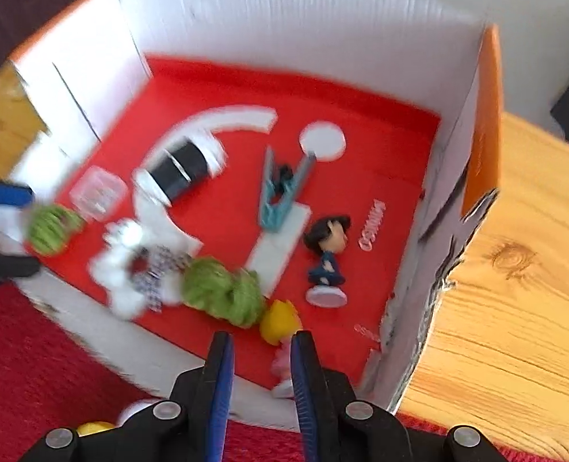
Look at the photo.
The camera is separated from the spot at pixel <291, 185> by 241 millimeters.
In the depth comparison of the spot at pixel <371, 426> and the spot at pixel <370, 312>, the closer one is the spot at pixel <371, 426>.
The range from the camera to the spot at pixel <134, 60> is 322 millimeters.
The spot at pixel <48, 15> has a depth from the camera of 1004 millimeters.
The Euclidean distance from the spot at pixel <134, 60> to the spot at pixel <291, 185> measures 236 millimeters.
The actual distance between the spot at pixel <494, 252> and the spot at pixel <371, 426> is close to 209 millimeters.
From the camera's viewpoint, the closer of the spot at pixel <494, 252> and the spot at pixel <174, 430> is the spot at pixel <174, 430>.
